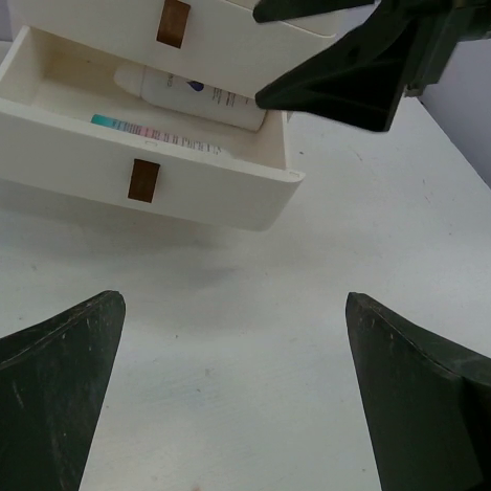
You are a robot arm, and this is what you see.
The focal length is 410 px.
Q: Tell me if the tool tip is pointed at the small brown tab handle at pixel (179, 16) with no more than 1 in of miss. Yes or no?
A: no
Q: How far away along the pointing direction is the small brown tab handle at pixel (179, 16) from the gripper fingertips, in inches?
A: 10.4 in from the fingertips.
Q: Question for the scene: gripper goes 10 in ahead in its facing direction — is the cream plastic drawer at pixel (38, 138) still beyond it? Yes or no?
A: no
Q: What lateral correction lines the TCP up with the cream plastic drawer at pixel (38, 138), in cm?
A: About 15.3 cm left.
